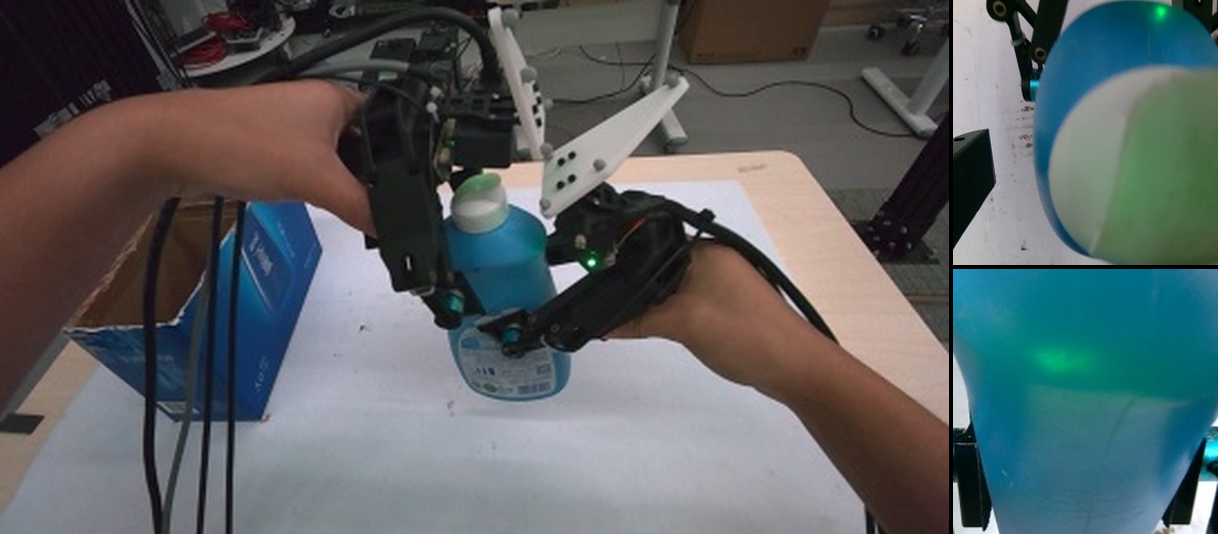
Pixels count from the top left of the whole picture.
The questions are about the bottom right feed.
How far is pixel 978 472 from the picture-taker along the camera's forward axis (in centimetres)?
7.9

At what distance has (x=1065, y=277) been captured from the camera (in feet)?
0.135

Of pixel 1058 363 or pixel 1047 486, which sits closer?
pixel 1058 363

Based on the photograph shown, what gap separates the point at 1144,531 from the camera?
8.9 centimetres

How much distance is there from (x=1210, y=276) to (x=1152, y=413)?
21 mm

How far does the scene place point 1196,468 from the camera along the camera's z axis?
0.087 metres

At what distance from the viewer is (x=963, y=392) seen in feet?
0.961

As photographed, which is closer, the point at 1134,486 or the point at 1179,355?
the point at 1179,355

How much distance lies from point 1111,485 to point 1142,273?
0.134 feet

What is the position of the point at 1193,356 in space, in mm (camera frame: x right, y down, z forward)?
(15, -7, 47)

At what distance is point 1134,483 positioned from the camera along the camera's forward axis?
0.215ft

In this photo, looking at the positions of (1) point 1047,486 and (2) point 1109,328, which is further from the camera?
(1) point 1047,486

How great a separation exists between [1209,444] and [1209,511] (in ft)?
0.660

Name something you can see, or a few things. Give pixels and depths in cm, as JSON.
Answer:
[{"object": "bottle", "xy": [1101, 355], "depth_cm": 4.4}]

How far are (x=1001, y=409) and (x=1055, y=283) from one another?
23mm

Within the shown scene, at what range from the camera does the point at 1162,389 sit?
4.7 centimetres

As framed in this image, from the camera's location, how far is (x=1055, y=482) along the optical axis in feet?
0.205

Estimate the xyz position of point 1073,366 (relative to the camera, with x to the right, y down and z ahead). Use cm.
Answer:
(-0.2, -0.5, 4.4)
